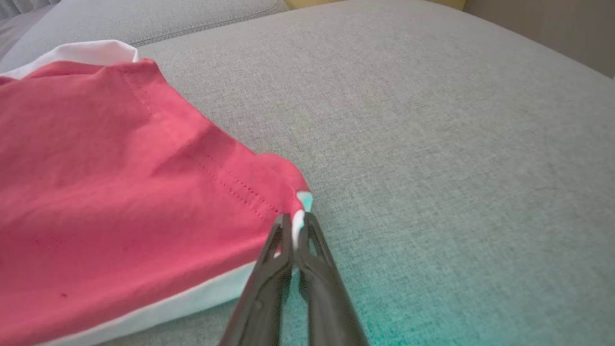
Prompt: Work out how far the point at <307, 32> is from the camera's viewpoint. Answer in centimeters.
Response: The distance between the lens and the point at <307, 32> is 28 centimeters.

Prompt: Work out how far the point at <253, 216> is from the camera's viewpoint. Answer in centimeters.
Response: The distance between the lens and the point at <253, 216> is 12 centimeters.

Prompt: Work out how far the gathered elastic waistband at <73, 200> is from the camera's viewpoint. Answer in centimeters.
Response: The distance between the lens and the gathered elastic waistband at <73, 200> is 12 centimeters.

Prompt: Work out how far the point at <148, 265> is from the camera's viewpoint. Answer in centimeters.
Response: The distance between the lens and the point at <148, 265> is 11 centimeters.

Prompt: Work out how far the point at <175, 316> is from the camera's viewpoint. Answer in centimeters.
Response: The distance between the lens and the point at <175, 316> is 10 centimeters.

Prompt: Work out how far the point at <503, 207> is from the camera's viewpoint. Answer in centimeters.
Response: The distance between the lens and the point at <503, 207> is 13 centimeters.

